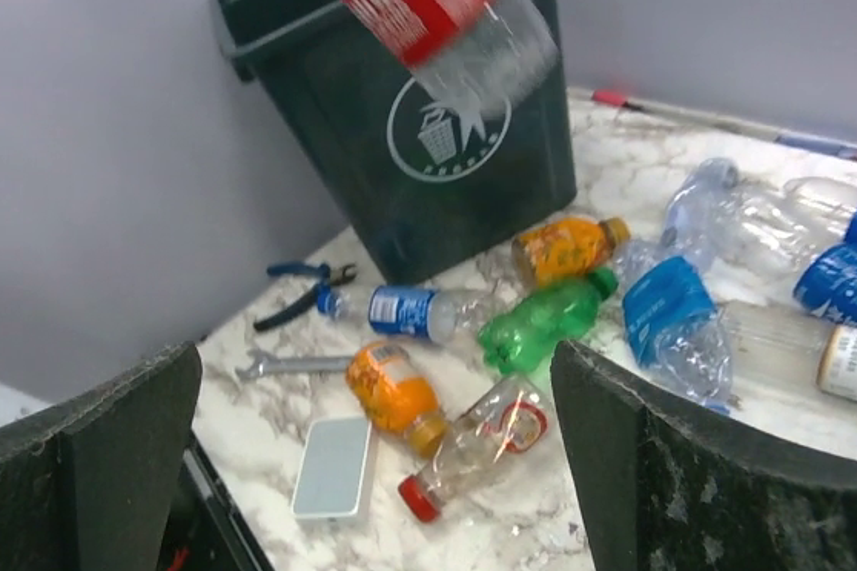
Relative to the gripper, the green bottle near <519, 338> is on the right.
As viewed by the camera, the gripper fingers sit, relative to the orange bottle near <400, 402>, on the left.
